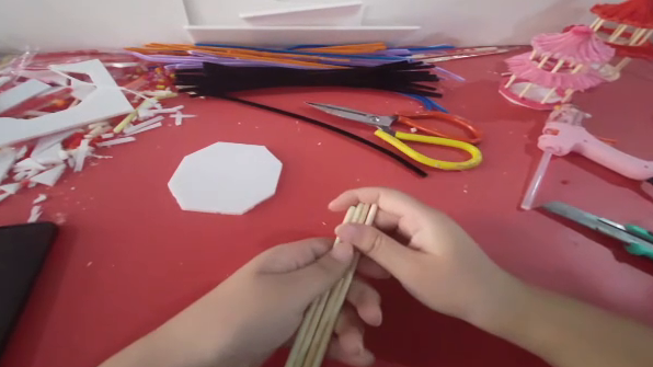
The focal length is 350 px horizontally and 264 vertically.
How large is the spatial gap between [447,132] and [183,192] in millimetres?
283

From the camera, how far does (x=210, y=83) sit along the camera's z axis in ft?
1.33

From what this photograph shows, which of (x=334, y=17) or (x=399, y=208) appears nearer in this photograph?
(x=399, y=208)

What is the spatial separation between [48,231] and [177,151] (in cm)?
12.6

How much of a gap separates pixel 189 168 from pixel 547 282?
0.32m

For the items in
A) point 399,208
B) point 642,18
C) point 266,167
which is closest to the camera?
point 399,208

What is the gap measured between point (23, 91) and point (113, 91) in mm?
96

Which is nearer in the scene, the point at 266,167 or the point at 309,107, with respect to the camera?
the point at 266,167

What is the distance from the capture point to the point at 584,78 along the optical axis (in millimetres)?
378

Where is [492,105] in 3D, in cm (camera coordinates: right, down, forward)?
(21.5, -13.2, 43.2)

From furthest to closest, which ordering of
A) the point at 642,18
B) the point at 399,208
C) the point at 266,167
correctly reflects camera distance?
the point at 642,18 > the point at 266,167 > the point at 399,208

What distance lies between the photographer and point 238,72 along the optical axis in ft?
1.33

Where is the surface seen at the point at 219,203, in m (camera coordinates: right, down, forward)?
(-0.093, 0.021, 0.320)

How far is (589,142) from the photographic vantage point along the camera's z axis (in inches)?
14.60

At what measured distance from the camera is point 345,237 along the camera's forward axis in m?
0.25

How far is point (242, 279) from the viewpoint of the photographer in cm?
21.9

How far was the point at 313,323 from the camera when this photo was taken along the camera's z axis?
0.808ft

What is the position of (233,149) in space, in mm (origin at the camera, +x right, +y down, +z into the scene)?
(-95, -46, 358)

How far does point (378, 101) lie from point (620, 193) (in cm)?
27.1

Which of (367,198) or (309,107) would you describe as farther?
(309,107)

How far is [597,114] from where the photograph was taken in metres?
0.46

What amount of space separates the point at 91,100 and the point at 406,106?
1.197 ft

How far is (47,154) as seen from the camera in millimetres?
335
